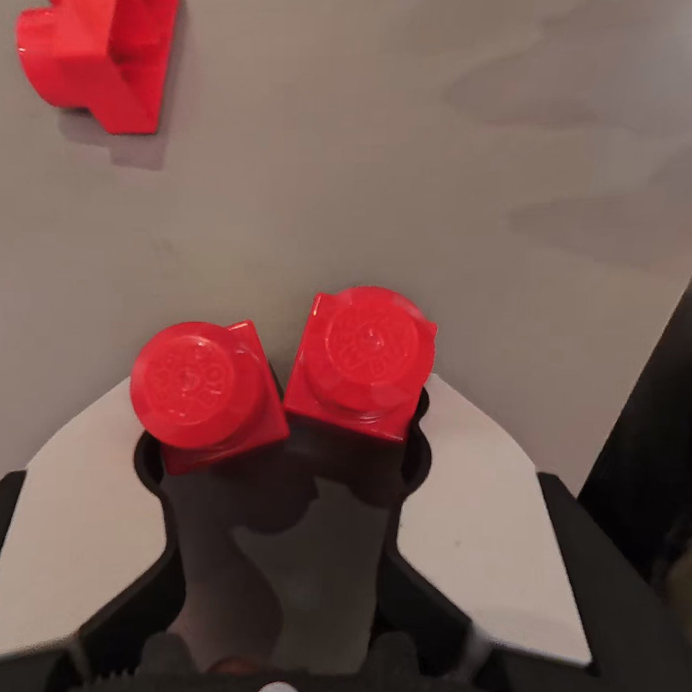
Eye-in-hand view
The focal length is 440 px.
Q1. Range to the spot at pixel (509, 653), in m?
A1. Approximately 0.057 meters.

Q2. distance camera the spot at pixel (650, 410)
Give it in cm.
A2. Approximately 33.5 centimeters.

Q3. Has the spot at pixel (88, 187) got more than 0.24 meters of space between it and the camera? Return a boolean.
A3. False

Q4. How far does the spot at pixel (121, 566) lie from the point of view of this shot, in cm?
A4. Approximately 6.1 centimeters.

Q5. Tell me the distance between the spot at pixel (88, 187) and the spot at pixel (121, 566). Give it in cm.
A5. Approximately 14.5 centimeters.

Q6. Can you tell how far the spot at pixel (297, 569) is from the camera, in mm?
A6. Approximately 128 millimeters.

